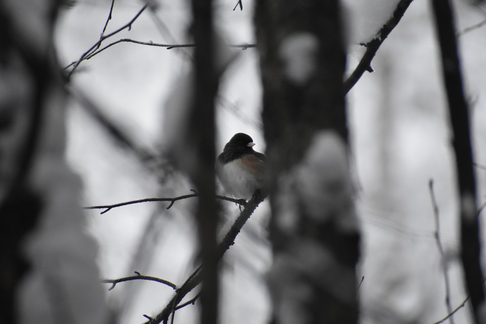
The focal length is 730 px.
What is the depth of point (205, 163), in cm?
48.8
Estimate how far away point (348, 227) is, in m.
0.537
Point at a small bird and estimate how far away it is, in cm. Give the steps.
Location: (241, 167)
Edge pixels: (237, 133), (245, 199)
Size in the image = √((245 - 237)² + (199 - 133)²) = 66 px
Real size ≈ 9.0 cm
Distance = focal length × real size / size in the image = 730 × 9.0 / 66 = 99.5 cm
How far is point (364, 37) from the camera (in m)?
0.629
